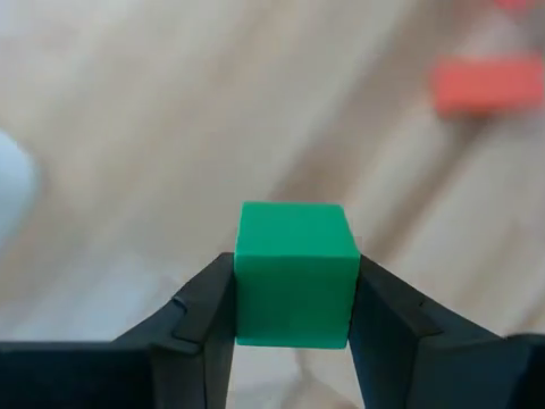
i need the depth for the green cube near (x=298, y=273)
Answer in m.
~0.089 metres
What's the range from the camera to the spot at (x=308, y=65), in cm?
~23.1 centimetres
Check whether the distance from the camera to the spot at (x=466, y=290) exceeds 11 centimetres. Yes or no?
yes
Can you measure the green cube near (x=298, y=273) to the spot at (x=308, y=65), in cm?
~17.7 centimetres
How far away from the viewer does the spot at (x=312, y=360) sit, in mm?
~224 millimetres
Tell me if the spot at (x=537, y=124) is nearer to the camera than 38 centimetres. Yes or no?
yes
